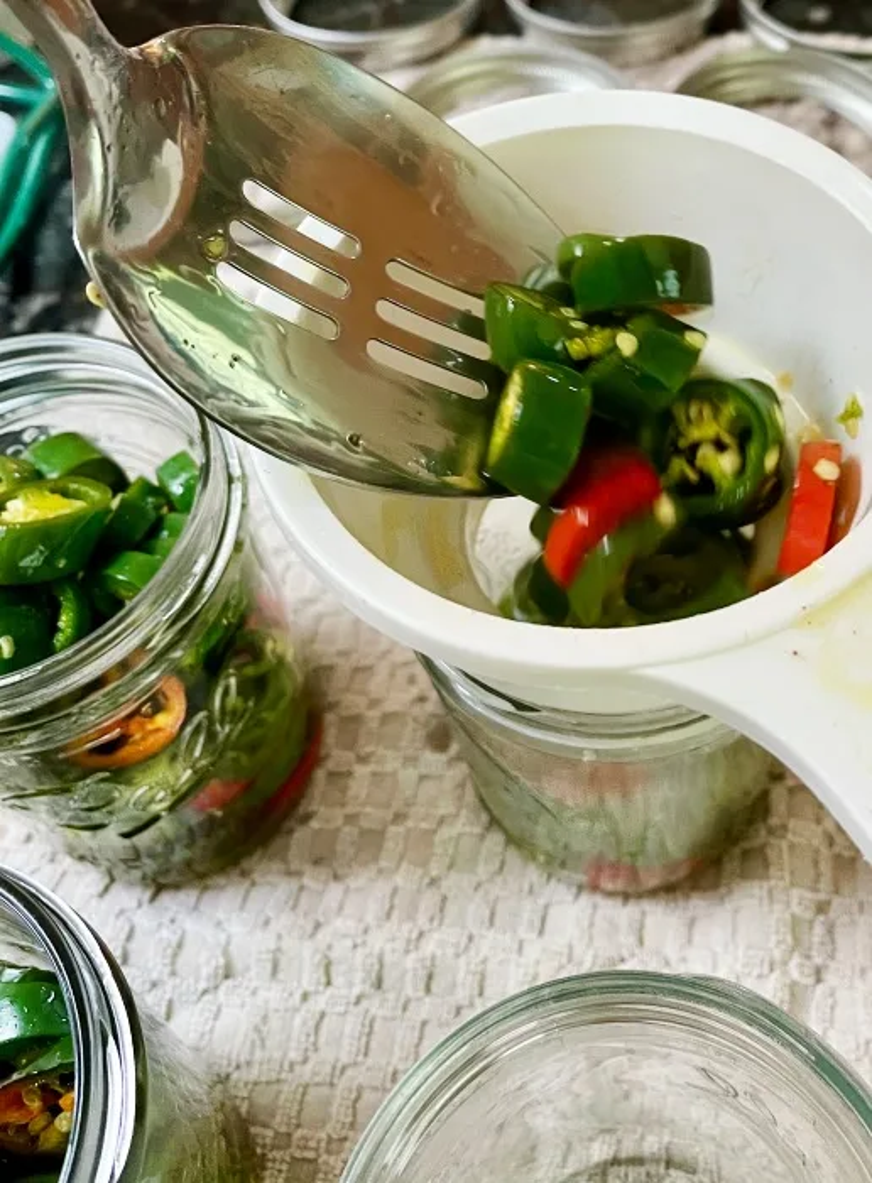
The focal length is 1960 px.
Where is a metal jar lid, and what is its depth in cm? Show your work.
Pixel: (507, 76)
Endpoints: (408, 87), (615, 71)
Apparent size = √((615 - 408)² + (87 - 71)²) = 208 px
True size ≈ 6.9 cm
Depth = focal length · true size / apparent size = 1960 · 6.9 / 208 = 65.0 cm
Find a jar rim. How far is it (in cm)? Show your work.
Pixel: (575, 722)
Endpoints: (436, 688), (734, 735)
Apparent size = √((734 - 436)² + (735 - 688)²) = 302 px
True size ≈ 6.7 cm
Depth = focal length · true size / apparent size = 1960 · 6.7 / 302 = 43.5 cm
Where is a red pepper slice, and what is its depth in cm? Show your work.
Pixel: (597, 506)
Endpoints: (548, 572), (639, 452)
Apparent size = √((639 - 548)² + (572 - 452)²) = 151 px
True size ≈ 3.3 cm
Depth = focal length · true size / apparent size = 1960 · 3.3 / 151 = 42.8 cm
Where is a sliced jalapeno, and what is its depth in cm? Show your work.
Pixel: (725, 452)
Endpoints: (724, 528), (725, 382)
Apparent size = √((725 - 724)² + (528 - 382)²) = 146 px
True size ≈ 3.3 cm
Depth = focal length · true size / apparent size = 1960 · 3.3 / 146 = 44.3 cm
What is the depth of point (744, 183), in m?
0.45
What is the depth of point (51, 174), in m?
0.65
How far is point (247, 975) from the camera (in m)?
0.48
